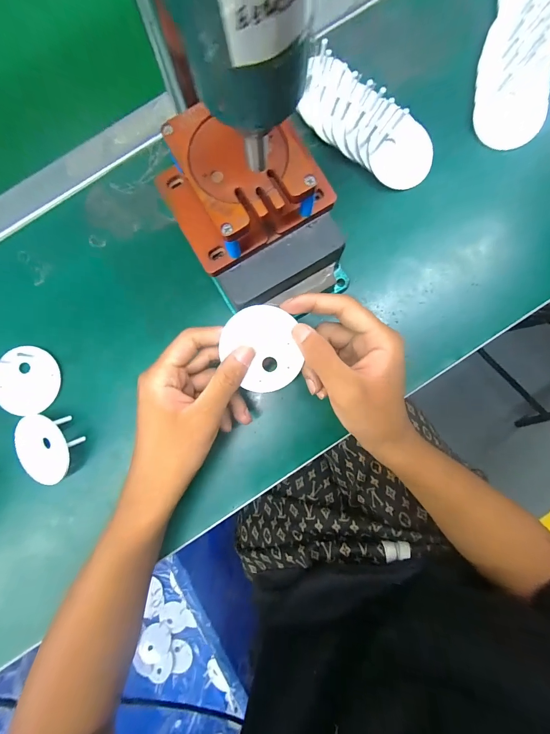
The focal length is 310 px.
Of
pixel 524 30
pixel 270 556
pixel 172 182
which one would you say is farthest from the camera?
pixel 270 556

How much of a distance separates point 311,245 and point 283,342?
0.08 m

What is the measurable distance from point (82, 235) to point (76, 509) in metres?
0.26

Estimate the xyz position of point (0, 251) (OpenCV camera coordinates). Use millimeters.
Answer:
(-271, -114, 308)

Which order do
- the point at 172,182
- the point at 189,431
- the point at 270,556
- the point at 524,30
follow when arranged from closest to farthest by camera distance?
the point at 189,431 < the point at 172,182 < the point at 524,30 < the point at 270,556

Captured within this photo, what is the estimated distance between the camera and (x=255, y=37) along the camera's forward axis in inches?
3.68

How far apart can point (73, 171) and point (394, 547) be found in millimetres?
534

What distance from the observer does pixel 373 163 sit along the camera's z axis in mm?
294

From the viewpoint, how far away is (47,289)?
1.009 feet

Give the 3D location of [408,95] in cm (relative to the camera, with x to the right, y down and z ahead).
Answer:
(13.4, -27.2, 31.3)

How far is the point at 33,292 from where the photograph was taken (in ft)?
1.01

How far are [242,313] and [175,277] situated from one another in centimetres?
12.4

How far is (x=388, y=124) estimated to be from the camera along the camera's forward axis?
28.3 cm

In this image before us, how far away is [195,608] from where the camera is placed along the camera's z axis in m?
0.41

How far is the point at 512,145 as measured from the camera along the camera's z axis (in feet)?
0.99

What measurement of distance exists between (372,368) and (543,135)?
1.019ft

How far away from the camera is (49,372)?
301mm

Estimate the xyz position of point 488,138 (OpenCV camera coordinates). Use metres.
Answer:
(0.207, -0.221, 0.302)

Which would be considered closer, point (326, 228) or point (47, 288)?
point (326, 228)

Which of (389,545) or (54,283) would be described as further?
(389,545)

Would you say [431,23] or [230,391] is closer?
[230,391]

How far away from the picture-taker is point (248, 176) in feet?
0.66

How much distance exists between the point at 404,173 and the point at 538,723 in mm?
413
